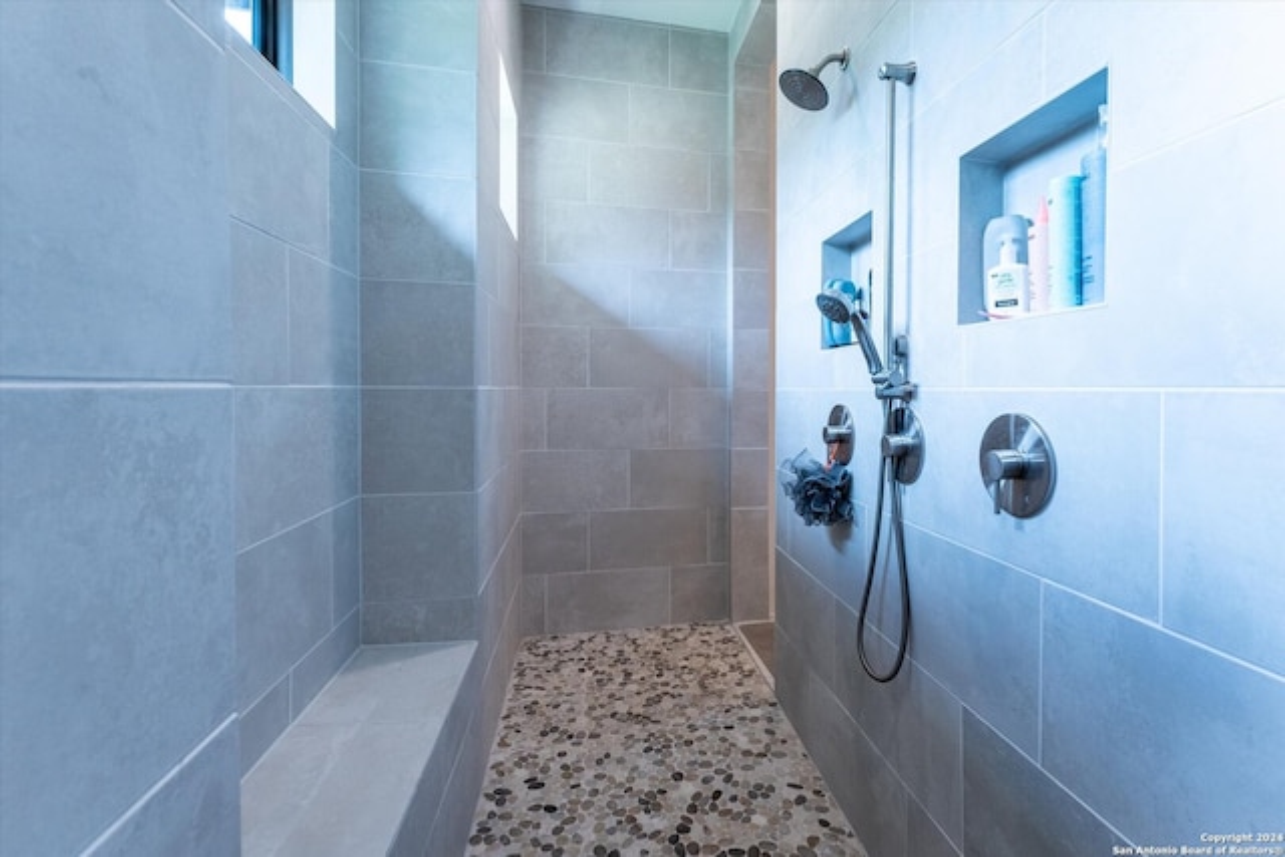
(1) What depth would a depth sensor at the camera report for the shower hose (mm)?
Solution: 1276 millimeters from the camera.
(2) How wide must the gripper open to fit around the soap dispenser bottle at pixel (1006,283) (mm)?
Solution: About 65 millimeters, judging by the image.
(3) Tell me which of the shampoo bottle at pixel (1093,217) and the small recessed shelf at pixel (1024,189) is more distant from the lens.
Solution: The small recessed shelf sits farther back.
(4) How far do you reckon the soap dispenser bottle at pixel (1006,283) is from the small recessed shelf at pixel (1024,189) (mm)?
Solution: approx 193 millimeters
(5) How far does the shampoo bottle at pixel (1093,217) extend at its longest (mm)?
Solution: It comes to about 281 millimeters.
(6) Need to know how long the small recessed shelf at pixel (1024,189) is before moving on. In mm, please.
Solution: 467 millimeters, roughly.
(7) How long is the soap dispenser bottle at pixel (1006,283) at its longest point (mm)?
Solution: About 129 millimeters.
